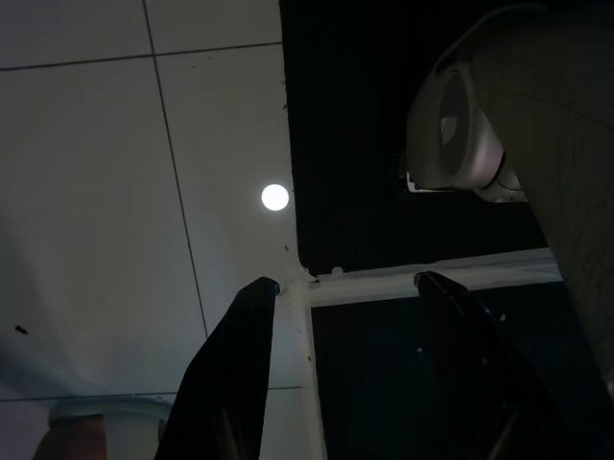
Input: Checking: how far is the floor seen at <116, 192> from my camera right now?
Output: 63.3 cm.
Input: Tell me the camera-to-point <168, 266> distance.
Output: 67.4 cm.
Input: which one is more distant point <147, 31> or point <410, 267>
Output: Point <410, 267>.
